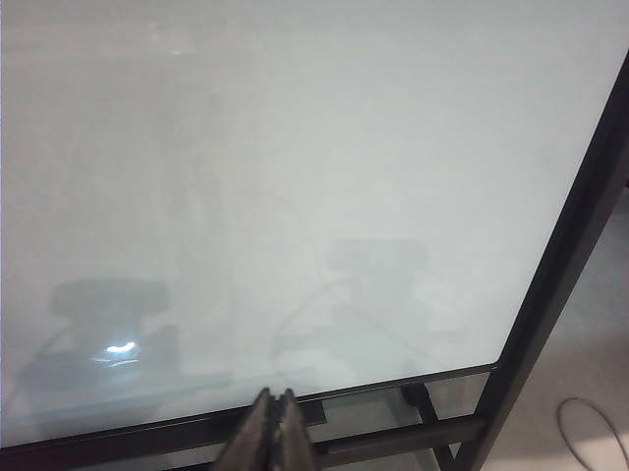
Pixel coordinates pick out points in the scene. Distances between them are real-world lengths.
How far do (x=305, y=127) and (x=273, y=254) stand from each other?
113mm

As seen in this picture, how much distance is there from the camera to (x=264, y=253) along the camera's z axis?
36.2 centimetres

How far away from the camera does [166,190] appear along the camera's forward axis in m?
0.308

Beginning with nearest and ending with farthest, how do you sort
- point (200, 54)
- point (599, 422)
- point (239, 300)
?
point (200, 54)
point (239, 300)
point (599, 422)

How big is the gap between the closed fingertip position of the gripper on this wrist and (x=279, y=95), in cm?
22.9

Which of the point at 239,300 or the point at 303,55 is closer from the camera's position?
the point at 303,55

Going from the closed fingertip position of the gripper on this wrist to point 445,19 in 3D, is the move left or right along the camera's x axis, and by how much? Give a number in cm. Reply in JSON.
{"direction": "right", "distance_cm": 8.7}

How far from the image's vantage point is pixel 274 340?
1.410ft

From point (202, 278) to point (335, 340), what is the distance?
162 mm

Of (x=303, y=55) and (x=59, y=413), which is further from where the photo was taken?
(x=59, y=413)

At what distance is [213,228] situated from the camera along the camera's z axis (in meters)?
0.335

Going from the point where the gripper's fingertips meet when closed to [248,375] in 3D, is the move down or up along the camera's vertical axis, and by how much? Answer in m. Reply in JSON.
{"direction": "down", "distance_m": 0.106}

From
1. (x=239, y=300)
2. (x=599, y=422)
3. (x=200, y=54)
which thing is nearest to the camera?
(x=200, y=54)

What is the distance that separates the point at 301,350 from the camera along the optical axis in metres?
0.449

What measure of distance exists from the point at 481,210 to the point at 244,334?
241 millimetres

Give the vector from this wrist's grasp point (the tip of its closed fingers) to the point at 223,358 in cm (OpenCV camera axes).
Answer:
(-8.3, 8.2, 33.2)

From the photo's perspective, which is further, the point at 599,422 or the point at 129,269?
the point at 599,422

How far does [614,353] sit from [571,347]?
0.379ft

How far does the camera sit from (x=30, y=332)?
13.87 inches

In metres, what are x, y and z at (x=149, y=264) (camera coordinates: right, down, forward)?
(-0.130, 0.023, 0.341)

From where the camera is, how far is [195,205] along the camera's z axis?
32.0 centimetres

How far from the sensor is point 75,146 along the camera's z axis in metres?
0.276

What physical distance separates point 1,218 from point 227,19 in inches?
7.67

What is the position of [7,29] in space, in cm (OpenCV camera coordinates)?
(-16.3, -10.7, 23.1)

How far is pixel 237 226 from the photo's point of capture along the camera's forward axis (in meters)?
0.340

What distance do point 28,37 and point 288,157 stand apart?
0.162 meters

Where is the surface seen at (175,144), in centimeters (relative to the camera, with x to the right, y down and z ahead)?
(-9.3, -5.8, 29.0)
